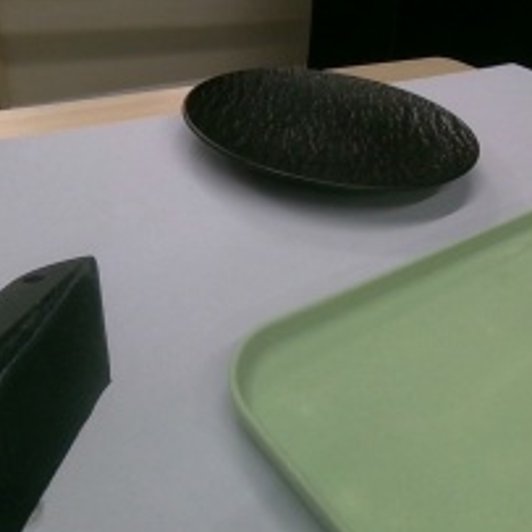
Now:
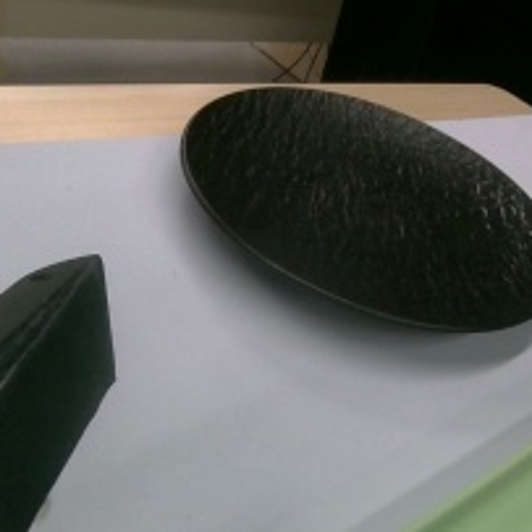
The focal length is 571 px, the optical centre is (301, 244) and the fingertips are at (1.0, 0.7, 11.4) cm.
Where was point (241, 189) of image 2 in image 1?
[230, 134]
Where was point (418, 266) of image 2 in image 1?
[368, 167]
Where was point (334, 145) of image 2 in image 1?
[299, 104]
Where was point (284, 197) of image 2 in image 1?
[264, 138]
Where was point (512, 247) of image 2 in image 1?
[441, 149]
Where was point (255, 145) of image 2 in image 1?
[238, 109]
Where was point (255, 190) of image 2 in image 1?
[241, 134]
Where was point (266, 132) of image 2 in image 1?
[245, 100]
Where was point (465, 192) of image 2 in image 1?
[405, 121]
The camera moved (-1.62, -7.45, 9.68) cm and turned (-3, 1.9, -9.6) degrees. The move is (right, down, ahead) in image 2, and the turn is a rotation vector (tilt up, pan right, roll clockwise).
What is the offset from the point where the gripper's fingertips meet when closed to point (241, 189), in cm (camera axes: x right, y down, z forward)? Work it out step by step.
Match in image 1: (230, 134)
Lens distortion: small
With the camera's turn undone = (230, 134) rotated by (3, -1.9, 9.6) degrees = (232, 90)
Disparity in y = 90 − 189 = -99 px
Pixels from centre = 90 − 244 = -154 px
Depth = (focal length × move down − pixels from centre × move ahead) ÷ disparity = (571 × (-7.45) − (-154) × 9.68) ÷ (-99) = (-4253.95 − (-1490.72)) ÷ (-99) = -2763.23 ÷ (-99) = 27.9 cm
Right of the camera = (x − centre x) × depth ÷ focal length = (241 − 301) × 27.9 ÷ 571 = -2.9 cm
Down from the camera = (y − centre y) × depth ÷ focal length = (189 − 244) × 27.9 ÷ 571 = -2.7 cm
Offset = (right, down, depth) − fingertips = (-2.9, -2.7, 27.9) − (1.0, 0.7, 11.4) = (-3.9, -3.4, 16.5) cm
Between the fingers? no
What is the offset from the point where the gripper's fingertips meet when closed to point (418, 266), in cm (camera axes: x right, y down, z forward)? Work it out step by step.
Match in image 1: (368, 167)
Lens distortion: small
With the camera's turn undone = (368, 167) rotated by (3, -1.9, 9.6) degrees = (364, 148)
Disparity in y = 148 − 266 = -118 px
Pixels from centre = 148 − 244 = -96 px
Depth = (focal length × move down − pixels from centre × move ahead) ÷ disparity = (571 × (-7.45) − (-96) × 9.68) ÷ (-118) = (-4253.95 − (-929.28)) ÷ (-118) = -3324.67 ÷ (-118) = 28.2 cm
Right of the camera = (x − centre x) × depth ÷ focal length = (418 − 301) × 28.2 ÷ 571 = 5.8 cm
Down from the camera = (y − centre y) × depth ÷ focal length = (266 − 244) × 28.2 ÷ 571 = 1.1 cm
Offset = (right, down, depth) − fingertips = (5.8, 1.1, 28.2) − (1.0, 0.7, 11.4) = (4.8, 0.4, 16.8) cm
Between the fingers? no
